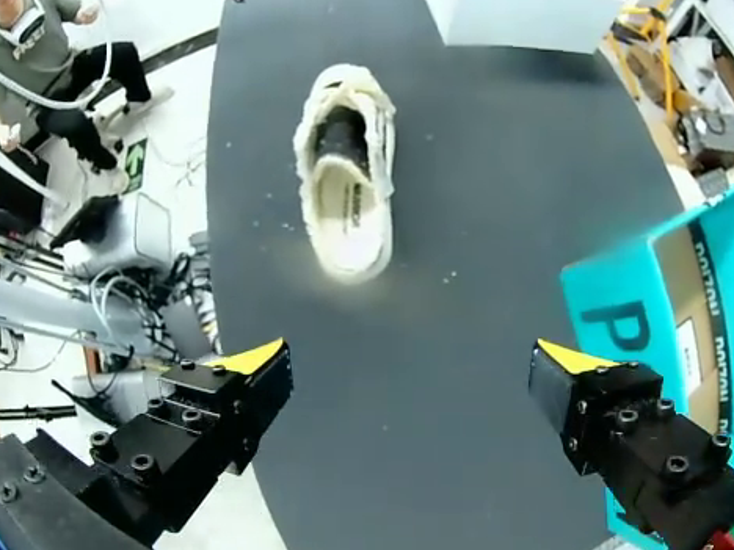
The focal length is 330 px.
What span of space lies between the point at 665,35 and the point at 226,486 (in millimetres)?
3089

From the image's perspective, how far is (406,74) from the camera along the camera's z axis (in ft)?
1.285

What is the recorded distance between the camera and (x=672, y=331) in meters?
0.170

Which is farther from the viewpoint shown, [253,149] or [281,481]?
[253,149]

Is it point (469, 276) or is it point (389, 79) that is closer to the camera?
point (469, 276)

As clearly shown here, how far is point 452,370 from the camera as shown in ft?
1.072

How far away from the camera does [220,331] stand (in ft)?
1.142

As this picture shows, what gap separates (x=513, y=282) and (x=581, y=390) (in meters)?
0.288

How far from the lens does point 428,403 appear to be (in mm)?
322

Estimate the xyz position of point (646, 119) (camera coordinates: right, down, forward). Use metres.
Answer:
(1.492, -0.799, 1.158)

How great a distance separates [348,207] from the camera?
0.337 meters

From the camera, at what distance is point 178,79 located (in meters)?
1.313

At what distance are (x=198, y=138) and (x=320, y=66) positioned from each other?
1.104 metres

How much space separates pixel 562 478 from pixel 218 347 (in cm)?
99.2

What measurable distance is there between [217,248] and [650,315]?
17.38 inches

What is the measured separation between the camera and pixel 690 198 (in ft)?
2.794

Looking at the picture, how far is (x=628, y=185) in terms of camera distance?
1.139ft

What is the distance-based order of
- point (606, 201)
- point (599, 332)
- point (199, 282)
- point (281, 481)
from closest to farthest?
point (599, 332), point (281, 481), point (606, 201), point (199, 282)

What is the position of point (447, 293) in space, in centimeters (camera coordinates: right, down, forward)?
(8.4, 2.0, 34.0)

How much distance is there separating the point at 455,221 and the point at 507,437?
0.251m

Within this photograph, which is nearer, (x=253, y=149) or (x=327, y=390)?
(x=327, y=390)

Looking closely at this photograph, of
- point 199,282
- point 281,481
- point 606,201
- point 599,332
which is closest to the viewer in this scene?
point 599,332

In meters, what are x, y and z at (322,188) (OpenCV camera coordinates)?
(-0.048, -0.088, 0.335)
